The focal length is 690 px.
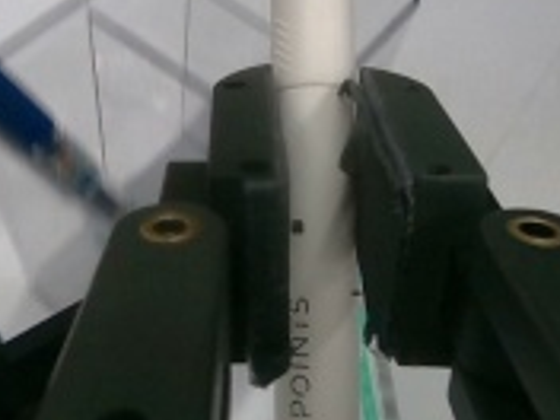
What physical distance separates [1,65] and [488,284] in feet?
0.390

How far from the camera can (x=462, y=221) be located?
0.257 feet

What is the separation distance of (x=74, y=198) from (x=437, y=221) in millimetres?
116

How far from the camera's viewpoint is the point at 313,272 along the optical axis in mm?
89

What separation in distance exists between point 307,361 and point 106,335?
0.113 ft

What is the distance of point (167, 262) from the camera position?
0.071m

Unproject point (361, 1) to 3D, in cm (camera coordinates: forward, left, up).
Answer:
(22.2, -2.6, 6.7)

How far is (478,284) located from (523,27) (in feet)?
0.989

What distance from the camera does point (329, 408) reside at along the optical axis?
0.295 ft

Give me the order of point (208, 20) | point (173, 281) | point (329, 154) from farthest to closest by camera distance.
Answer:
1. point (208, 20)
2. point (329, 154)
3. point (173, 281)

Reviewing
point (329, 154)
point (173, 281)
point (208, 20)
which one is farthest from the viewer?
point (208, 20)

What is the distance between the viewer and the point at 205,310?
6.4 cm

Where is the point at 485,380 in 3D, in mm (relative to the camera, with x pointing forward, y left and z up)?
(77, -22, -19)

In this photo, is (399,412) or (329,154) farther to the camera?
(399,412)

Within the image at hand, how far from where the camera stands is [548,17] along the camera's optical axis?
348 mm

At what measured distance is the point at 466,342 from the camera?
80mm

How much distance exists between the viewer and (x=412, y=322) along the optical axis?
0.269 feet

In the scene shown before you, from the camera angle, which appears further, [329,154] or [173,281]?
[329,154]

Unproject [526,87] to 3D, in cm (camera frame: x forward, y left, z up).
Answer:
(32.0, -11.4, 5.7)

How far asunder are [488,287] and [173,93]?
12.1 centimetres

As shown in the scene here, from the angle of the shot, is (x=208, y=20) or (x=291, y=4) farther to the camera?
(x=208, y=20)

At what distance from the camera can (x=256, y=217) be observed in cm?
7.7
